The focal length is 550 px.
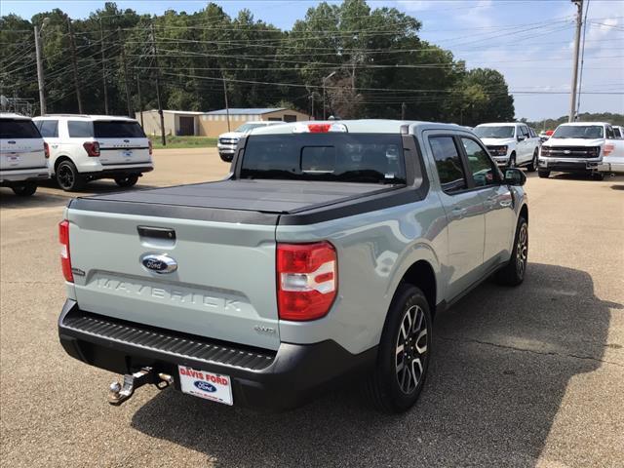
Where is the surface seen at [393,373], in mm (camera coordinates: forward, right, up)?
(3039, 453, -779)

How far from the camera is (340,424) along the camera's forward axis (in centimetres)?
319

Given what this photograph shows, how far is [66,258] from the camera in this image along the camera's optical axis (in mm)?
3182

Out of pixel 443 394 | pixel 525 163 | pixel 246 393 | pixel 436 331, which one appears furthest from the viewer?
pixel 525 163

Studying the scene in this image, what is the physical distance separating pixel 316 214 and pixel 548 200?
12352 millimetres

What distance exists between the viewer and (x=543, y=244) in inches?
323

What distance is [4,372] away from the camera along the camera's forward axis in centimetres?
397

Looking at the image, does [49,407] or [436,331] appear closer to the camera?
[49,407]

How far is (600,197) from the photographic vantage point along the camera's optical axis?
46.3 feet

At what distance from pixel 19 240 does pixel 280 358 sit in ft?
25.1

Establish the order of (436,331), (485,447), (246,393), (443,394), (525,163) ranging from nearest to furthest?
(246,393) → (485,447) → (443,394) → (436,331) → (525,163)

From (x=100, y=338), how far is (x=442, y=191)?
94.8 inches

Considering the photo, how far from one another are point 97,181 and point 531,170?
1714 centimetres

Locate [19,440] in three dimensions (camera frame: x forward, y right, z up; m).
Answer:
(3.10, -1.66, -1.17)

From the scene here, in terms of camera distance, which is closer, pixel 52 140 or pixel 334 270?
pixel 334 270

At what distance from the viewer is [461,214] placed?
159 inches

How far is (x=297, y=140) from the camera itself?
4289 mm

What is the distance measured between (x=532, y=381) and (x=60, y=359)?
136 inches

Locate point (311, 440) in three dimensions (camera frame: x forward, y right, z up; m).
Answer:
(3.04, 0.00, -1.15)

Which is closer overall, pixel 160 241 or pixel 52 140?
pixel 160 241

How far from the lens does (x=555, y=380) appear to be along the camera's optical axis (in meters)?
3.72

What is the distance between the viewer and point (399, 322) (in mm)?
3045

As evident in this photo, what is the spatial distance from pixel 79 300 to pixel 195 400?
3.18 feet
